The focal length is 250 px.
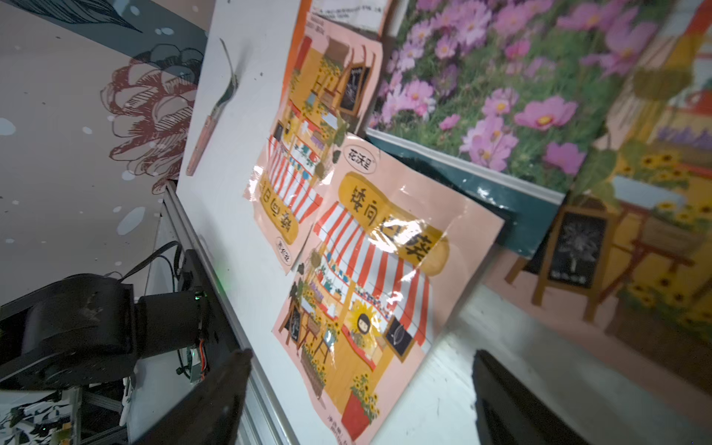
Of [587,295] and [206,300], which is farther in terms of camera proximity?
[206,300]

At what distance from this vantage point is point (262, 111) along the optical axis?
0.26 m

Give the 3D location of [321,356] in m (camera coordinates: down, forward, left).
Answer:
(0.091, 0.179, 0.025)

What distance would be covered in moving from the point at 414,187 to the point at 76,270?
67.7 centimetres

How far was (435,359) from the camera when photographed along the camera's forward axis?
5.03 inches

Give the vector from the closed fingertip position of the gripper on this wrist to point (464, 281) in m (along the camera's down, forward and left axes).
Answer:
(-0.025, 0.017, -0.048)

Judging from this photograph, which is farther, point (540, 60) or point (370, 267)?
point (370, 267)

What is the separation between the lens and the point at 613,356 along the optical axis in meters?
0.09

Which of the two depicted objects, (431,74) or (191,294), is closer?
(431,74)

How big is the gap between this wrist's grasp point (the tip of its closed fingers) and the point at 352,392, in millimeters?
84

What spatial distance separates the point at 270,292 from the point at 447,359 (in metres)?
0.17

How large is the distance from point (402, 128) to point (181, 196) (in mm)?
448

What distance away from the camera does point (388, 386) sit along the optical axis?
142mm

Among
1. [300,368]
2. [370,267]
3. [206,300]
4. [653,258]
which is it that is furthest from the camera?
[206,300]

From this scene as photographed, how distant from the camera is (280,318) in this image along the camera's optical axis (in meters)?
0.22

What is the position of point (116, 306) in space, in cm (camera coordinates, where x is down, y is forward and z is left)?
(7.9, 24.5, 23.7)

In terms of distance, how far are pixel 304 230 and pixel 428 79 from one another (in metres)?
0.13

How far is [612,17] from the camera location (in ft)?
0.29

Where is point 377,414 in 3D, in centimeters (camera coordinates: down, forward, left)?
(10.6, 14.5, -1.2)

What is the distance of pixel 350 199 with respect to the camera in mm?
166

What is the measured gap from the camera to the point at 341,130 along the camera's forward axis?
176 mm

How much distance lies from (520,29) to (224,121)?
33.6cm

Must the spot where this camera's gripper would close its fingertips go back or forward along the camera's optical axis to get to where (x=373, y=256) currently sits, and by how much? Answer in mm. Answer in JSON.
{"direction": "forward", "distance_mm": 55}

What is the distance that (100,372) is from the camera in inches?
8.85

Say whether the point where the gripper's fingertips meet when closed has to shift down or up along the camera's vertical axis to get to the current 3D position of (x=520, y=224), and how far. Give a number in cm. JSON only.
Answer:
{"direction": "up", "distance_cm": 4.9}

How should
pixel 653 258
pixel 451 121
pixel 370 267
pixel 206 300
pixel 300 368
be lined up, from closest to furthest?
pixel 653 258 → pixel 451 121 → pixel 370 267 → pixel 300 368 → pixel 206 300

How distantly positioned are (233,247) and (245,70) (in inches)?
7.77
